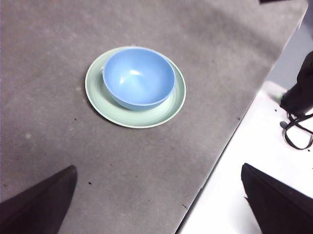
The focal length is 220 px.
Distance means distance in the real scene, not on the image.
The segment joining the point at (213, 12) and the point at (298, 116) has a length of 37.2 cm.
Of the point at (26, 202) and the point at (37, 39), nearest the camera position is the point at (26, 202).
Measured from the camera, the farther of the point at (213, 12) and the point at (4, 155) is the point at (213, 12).
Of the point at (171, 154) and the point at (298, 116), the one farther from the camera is the point at (298, 116).
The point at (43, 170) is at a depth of 35.6 cm.
